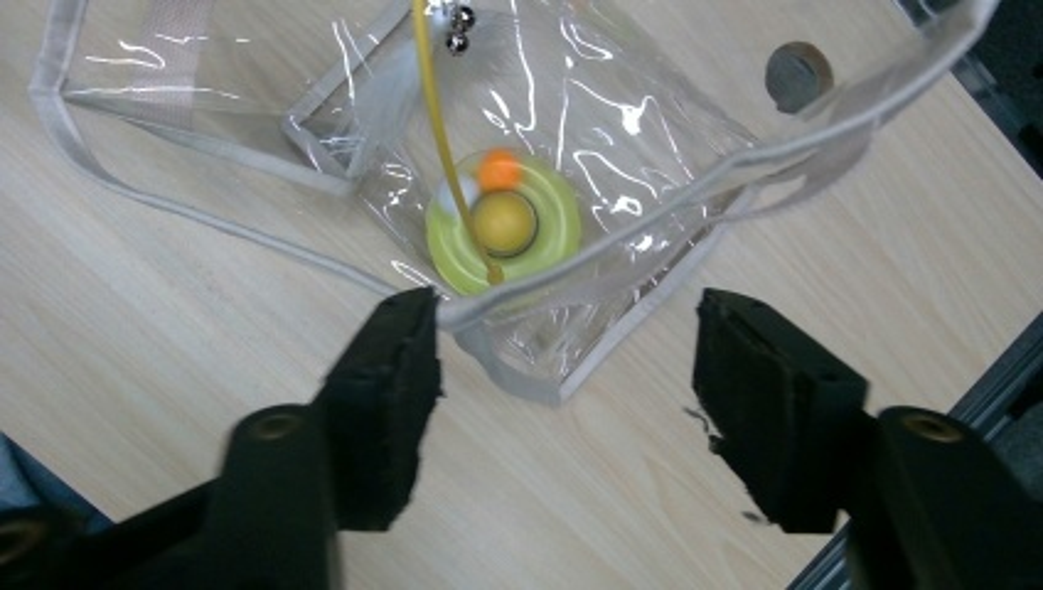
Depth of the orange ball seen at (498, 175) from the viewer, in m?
~0.294 meters.
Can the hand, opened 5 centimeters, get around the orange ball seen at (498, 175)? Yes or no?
Yes.
